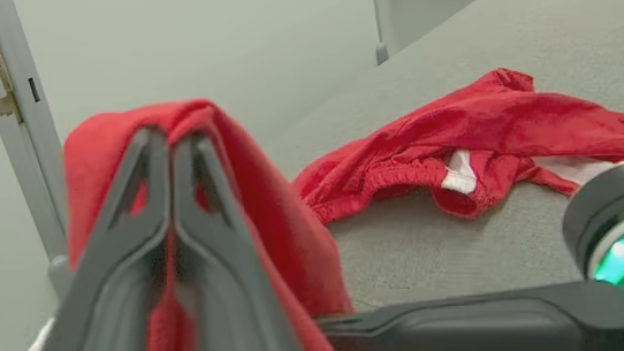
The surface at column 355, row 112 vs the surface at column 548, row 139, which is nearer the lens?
The surface at column 548, row 139, it seems.
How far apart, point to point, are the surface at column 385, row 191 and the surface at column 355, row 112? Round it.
The distance is about 25 centimetres.
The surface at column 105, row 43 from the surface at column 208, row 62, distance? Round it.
That's roughly 23 centimetres.
